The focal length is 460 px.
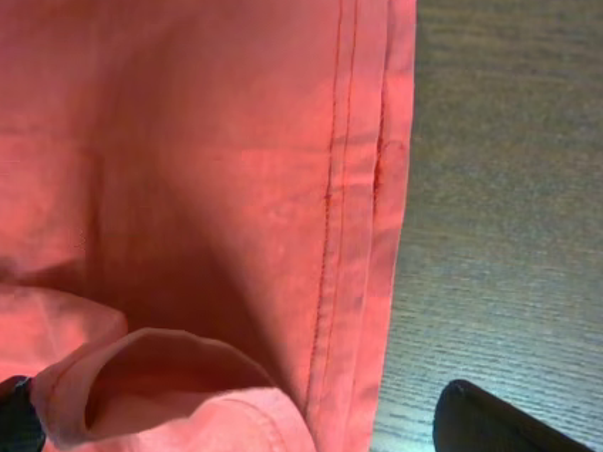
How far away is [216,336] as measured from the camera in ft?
0.698

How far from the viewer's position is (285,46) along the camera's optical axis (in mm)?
197

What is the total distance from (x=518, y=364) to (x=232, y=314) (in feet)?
0.405

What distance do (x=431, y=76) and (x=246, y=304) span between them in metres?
0.125

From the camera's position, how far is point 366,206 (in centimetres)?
20.1

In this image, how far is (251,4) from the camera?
19.8 centimetres

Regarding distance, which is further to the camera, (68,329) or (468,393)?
(68,329)

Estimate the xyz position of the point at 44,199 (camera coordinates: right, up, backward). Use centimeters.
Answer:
(-12.7, 1.3, -21.3)

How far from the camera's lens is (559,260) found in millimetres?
200

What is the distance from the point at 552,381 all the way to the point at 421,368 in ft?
0.170

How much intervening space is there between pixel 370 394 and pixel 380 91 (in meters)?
0.129

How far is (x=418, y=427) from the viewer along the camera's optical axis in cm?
21.1

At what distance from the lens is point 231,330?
0.212 m

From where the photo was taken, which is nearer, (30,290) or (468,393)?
(468,393)

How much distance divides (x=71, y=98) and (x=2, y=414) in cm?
17.3

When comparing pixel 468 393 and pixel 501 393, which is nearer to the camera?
pixel 468 393

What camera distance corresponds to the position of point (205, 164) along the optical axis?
0.671 feet

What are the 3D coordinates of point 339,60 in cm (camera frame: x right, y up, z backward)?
(1.5, 6.8, -19.4)

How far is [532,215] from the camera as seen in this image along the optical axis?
0.199m

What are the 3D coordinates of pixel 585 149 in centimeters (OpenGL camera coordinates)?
(10.9, 2.9, -19.6)

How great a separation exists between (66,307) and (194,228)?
7.5cm
